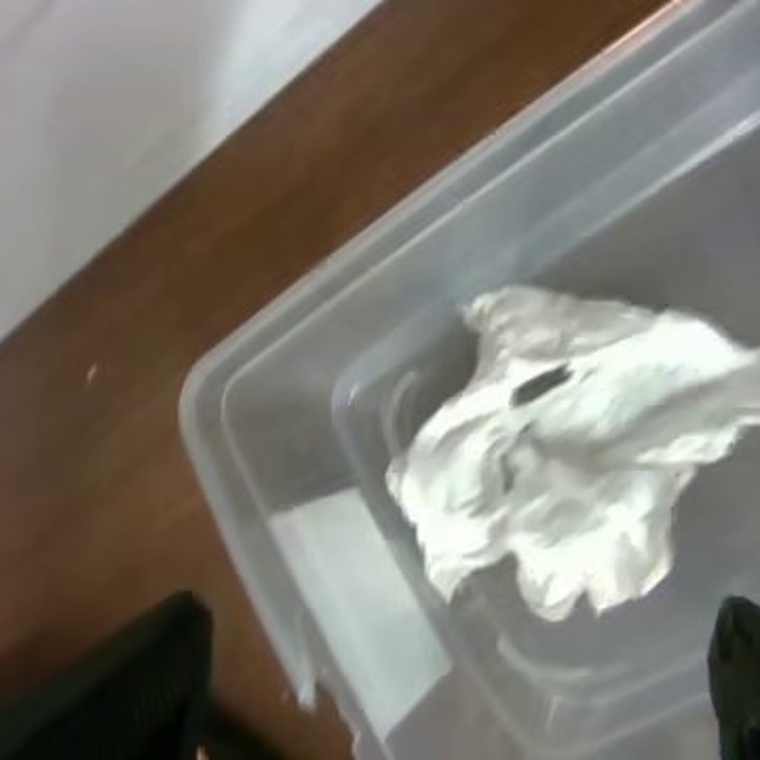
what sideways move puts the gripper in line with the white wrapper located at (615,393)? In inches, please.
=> 2.2 in to the right.
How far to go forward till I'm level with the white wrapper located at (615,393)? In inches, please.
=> 5.9 in.
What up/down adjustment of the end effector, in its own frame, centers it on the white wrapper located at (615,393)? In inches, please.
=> 1.4 in down.
